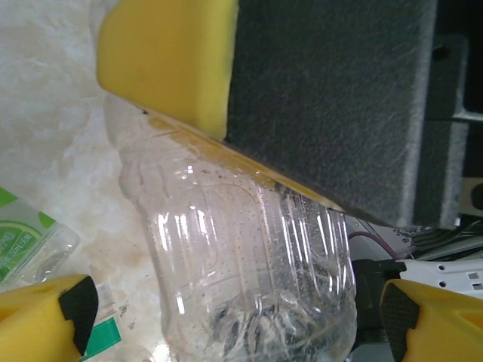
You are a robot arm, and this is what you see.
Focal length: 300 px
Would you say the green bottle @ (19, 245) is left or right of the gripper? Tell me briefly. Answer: Easy: left.
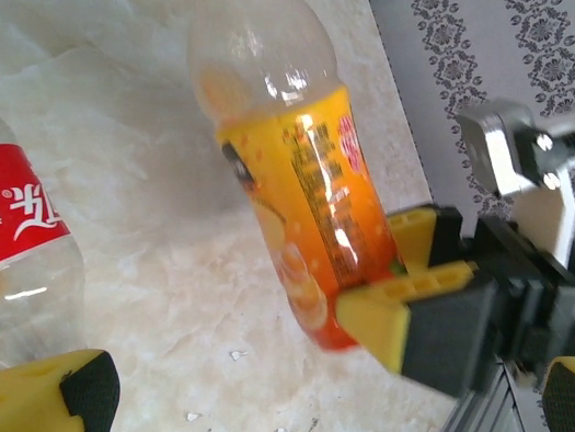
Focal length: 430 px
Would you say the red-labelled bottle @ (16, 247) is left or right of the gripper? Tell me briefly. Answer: Easy: left.
